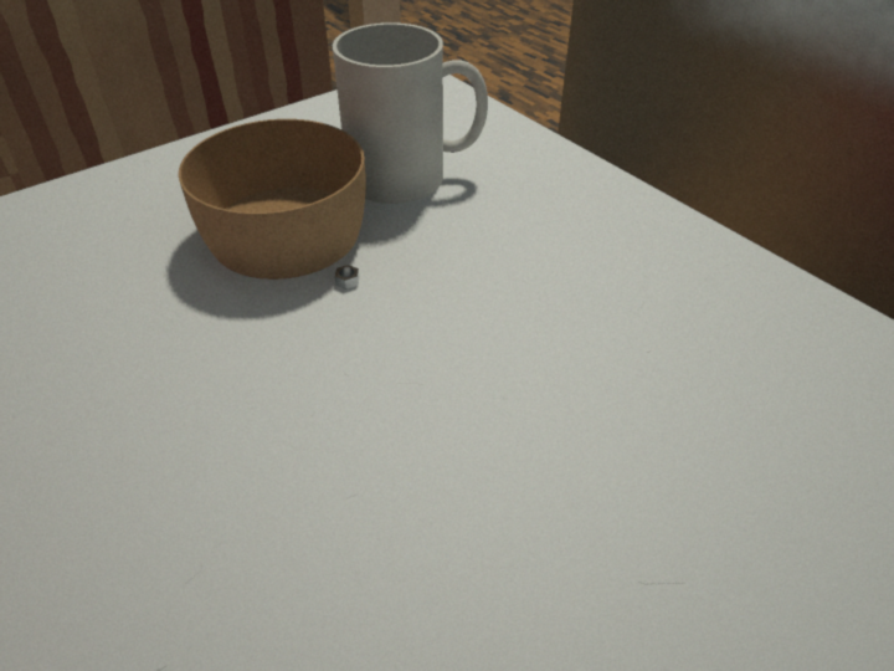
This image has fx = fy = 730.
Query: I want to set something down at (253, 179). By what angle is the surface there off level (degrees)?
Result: 77 deg
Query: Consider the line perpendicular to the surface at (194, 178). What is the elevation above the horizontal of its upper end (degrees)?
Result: 3 deg
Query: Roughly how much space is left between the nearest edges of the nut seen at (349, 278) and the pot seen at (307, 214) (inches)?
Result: 0.5 inches
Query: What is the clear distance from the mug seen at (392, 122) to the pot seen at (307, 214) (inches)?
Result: 0.3 inches
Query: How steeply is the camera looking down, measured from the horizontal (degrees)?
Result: 44 deg
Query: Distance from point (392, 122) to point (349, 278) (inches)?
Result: 5.1 inches
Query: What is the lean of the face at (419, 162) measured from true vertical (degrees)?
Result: 0 deg
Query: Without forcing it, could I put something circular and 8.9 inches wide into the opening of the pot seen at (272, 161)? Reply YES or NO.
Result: NO
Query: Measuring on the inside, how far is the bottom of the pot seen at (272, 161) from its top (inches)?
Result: 2.2 inches
